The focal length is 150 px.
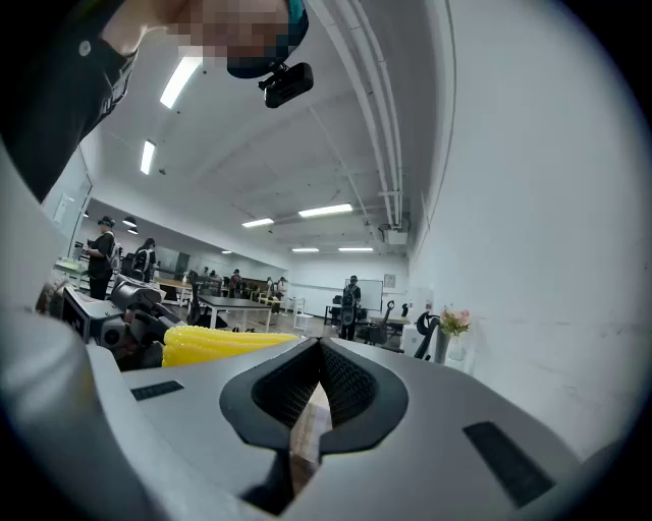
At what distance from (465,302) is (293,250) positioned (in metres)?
3.725

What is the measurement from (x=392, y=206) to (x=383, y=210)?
0.297m

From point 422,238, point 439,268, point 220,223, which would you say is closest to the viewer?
point 439,268

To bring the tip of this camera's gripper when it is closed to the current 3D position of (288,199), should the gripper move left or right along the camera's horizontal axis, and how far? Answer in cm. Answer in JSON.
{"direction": "left", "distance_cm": 63.0}

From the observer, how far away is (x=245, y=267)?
365.1cm

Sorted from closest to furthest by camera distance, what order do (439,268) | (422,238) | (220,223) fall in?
(439,268)
(422,238)
(220,223)

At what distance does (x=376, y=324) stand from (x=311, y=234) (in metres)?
2.310

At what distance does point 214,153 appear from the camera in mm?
1608

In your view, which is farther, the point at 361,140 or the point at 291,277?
the point at 291,277

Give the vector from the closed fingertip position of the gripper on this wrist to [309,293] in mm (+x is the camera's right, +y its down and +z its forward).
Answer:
(-393, 764, 3594)

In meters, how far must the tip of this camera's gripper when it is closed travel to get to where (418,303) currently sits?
1.459

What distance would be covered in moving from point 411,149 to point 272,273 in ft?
12.224

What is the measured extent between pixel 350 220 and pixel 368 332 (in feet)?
6.366

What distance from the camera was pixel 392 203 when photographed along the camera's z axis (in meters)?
2.060

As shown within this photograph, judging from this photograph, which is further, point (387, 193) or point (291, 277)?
point (291, 277)

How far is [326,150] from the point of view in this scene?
1593 mm

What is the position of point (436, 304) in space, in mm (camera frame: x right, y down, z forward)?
(928, 372, 1095)

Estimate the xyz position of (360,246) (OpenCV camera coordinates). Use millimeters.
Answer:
(790, -311, 3449)

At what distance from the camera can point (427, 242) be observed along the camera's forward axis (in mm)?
1569

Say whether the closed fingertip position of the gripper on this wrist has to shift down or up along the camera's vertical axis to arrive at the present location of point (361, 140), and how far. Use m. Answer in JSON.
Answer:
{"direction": "up", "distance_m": 1.375}

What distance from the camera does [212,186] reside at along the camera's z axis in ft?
7.339

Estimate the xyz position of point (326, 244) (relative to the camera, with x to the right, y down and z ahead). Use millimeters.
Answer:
(23, -373, 3638)

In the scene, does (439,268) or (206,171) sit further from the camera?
(206,171)

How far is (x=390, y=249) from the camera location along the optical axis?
3346mm

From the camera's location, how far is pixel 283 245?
3954mm

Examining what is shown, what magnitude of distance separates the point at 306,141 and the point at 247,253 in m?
2.814

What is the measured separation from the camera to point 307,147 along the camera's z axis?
1576 millimetres
